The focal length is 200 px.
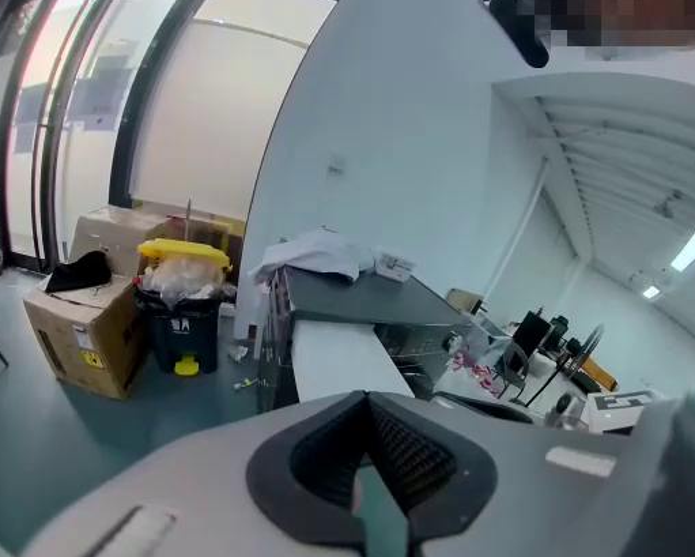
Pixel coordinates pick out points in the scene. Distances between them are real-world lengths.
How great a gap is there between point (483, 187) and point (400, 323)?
1562 mm

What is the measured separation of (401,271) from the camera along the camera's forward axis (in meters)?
0.704

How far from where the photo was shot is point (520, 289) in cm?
235.6

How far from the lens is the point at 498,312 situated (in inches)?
92.38

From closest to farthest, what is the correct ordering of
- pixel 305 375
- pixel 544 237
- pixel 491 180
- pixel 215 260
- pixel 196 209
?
pixel 305 375, pixel 215 260, pixel 196 209, pixel 491 180, pixel 544 237

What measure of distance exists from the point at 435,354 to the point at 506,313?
9.324 ft

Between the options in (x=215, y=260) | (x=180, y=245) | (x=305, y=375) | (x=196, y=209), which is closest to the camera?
(x=305, y=375)

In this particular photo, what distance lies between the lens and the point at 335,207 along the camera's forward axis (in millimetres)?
1104

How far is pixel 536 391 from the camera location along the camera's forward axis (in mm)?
2143

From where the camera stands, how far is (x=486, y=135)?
1177 mm

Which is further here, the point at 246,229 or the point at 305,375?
the point at 246,229

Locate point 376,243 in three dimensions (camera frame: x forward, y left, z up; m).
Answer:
(1.274, -0.176, 0.223)

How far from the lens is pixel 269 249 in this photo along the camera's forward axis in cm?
57.6

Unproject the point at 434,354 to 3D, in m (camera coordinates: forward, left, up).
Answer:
(0.530, -0.247, -0.216)

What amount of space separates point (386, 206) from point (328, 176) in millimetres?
386

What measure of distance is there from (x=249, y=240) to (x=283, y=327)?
31.92 inches

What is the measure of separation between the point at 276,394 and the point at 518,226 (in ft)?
8.135

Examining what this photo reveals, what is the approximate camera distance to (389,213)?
1.219m

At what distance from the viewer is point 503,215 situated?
5.197ft

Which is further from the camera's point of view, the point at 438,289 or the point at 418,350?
the point at 438,289

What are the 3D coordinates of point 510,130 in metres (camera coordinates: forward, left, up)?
(1.212, -1.292, 1.260)

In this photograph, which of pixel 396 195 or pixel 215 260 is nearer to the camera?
pixel 215 260

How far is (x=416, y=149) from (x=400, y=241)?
0.583 meters
